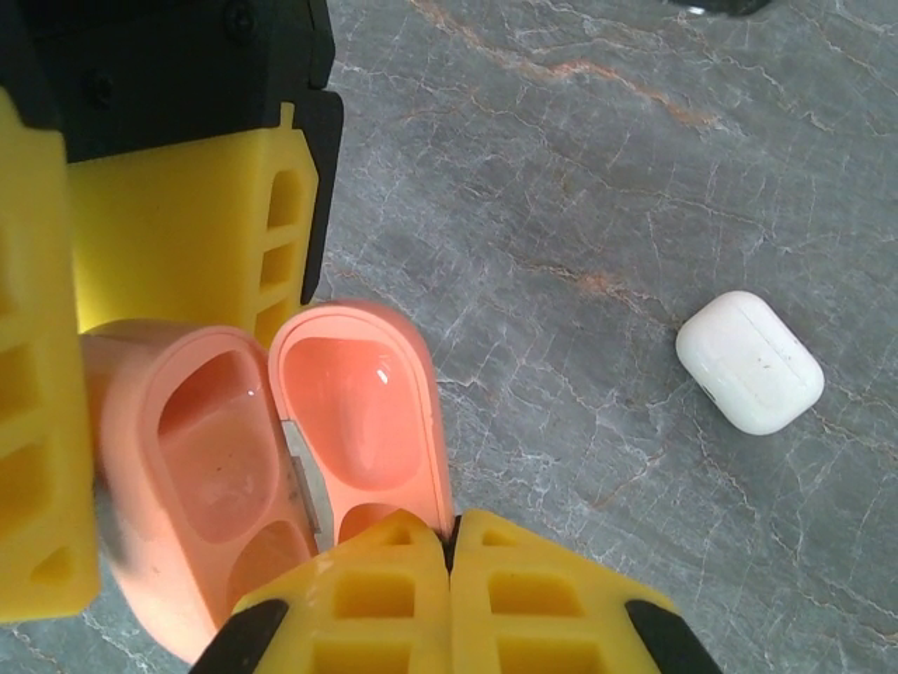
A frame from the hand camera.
How far into the scene is the closed white case, counting from the camera? -> 230 mm.
How broad is the closed white case? -> 58 mm.
Please give distance of the lid at (368,409) from the closed white case at (748,361). -> 205 mm.
